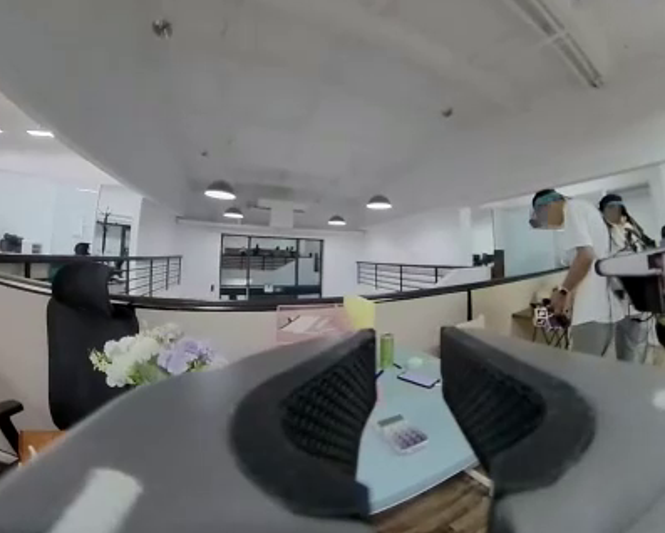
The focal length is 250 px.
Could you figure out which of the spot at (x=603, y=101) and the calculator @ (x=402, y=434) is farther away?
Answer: the spot at (x=603, y=101)
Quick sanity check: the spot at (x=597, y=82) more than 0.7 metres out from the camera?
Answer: yes
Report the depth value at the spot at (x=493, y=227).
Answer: 5.15 metres
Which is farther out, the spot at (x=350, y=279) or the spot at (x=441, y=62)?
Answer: the spot at (x=350, y=279)
